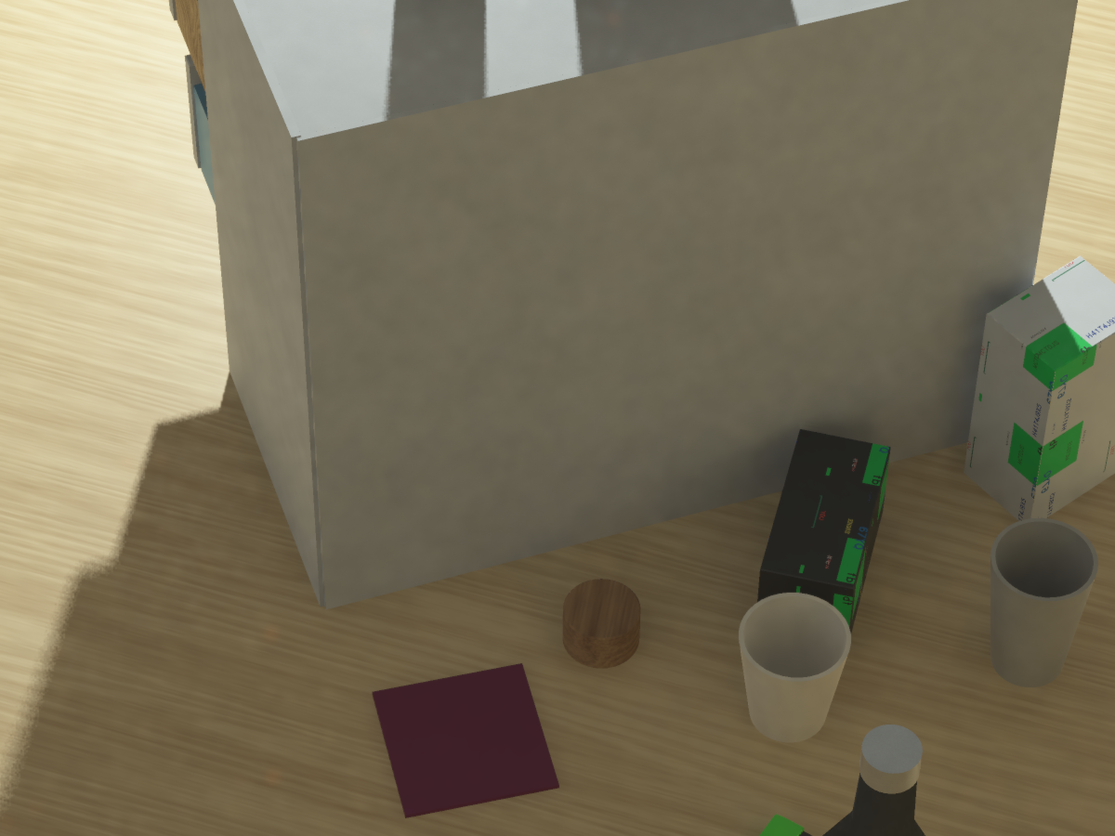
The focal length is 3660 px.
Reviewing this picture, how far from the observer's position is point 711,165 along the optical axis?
88.98 inches

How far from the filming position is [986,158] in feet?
7.68

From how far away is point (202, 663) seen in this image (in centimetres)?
242.3

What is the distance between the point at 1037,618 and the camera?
2349mm

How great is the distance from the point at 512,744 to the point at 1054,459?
1.366 ft

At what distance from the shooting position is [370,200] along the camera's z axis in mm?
2182

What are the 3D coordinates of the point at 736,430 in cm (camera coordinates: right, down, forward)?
(12.0, 0.8, 246.1)

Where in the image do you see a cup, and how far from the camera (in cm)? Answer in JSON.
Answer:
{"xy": [792, 663], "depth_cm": 240.3}

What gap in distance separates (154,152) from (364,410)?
49.7cm

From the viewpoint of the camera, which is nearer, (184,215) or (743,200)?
(743,200)

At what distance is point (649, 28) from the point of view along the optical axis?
219.2cm

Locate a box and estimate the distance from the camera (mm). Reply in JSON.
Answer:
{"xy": [826, 521], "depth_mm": 2420}

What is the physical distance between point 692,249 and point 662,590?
273 millimetres

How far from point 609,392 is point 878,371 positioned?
0.20 meters

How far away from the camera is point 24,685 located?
2.41 meters

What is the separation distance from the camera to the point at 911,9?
2.22 metres

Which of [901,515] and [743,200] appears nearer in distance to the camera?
[743,200]

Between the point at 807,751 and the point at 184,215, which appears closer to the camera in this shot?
the point at 807,751

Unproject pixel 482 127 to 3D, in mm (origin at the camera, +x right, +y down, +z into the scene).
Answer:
(-44, -172, 2169)
